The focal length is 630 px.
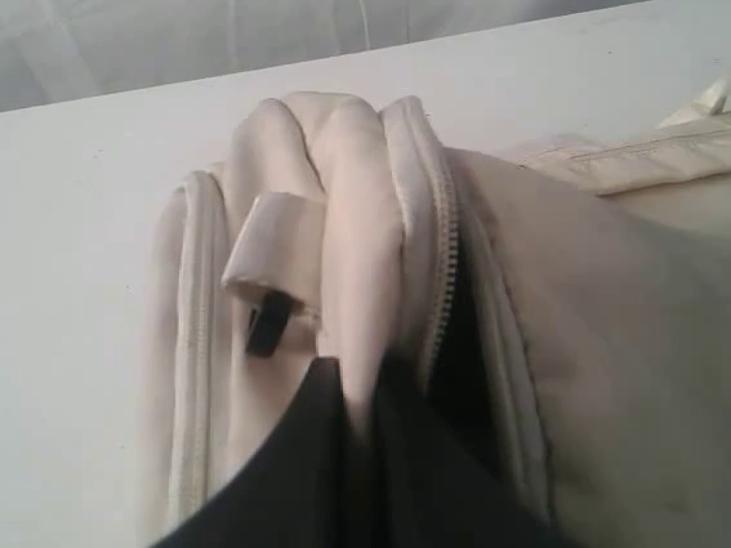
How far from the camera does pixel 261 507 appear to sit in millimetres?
72

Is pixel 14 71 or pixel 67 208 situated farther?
pixel 14 71

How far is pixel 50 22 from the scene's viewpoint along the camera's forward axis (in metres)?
0.648

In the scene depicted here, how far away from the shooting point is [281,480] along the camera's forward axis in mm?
78

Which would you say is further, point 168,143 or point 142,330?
point 168,143

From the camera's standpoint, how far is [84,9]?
64.2 centimetres

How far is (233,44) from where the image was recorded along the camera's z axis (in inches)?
27.21

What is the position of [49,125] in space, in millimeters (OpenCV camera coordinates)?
(-317, -149, 627)

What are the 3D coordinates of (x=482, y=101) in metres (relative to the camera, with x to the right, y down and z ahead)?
(0.106, -0.156, 0.568)

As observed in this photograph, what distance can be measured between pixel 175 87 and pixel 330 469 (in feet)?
2.128

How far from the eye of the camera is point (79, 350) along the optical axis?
0.414m

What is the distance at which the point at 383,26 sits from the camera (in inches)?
27.41

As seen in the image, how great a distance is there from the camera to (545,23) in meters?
0.664

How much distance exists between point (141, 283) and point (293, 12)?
37.2cm

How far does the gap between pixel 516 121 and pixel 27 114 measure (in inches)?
19.45

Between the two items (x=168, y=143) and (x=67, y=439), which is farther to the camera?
(x=168, y=143)

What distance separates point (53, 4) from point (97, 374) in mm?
440

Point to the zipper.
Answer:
(444, 250)
